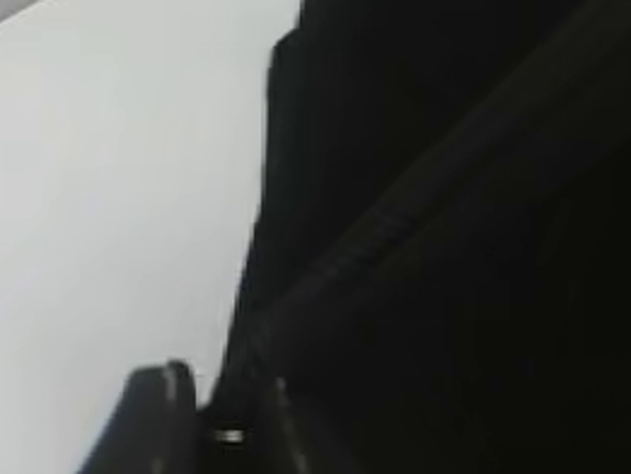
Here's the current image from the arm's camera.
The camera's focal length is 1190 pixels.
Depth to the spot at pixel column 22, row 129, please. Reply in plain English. Measured from the camera, the spot at pixel column 22, row 129 is 44.9 cm away.
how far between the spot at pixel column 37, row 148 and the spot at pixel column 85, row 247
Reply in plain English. A string stretched from the spot at pixel column 37, row 148 to the spot at pixel column 85, row 247 would measure 6.0 cm.
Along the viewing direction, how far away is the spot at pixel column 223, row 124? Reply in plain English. In this image, the depth of the spot at pixel column 223, row 124 is roughly 44.3 cm.
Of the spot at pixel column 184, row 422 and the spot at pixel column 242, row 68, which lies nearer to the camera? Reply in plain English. Between the spot at pixel column 184, row 422 and the spot at pixel column 242, row 68, the one closer to the camera is the spot at pixel column 184, row 422.
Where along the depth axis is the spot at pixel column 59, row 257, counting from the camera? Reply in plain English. The camera sees the spot at pixel column 59, row 257 at a depth of 39.9 cm.
